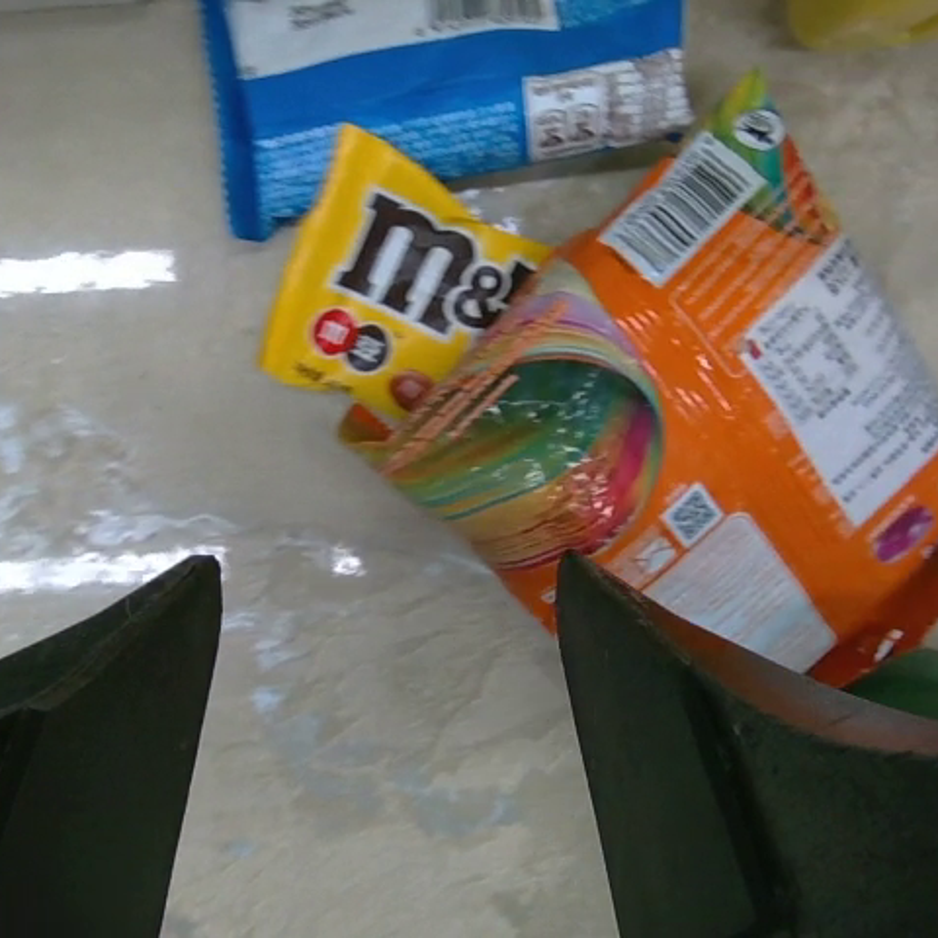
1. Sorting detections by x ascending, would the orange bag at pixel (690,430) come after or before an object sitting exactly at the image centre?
after
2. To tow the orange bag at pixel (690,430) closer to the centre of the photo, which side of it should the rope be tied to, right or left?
left
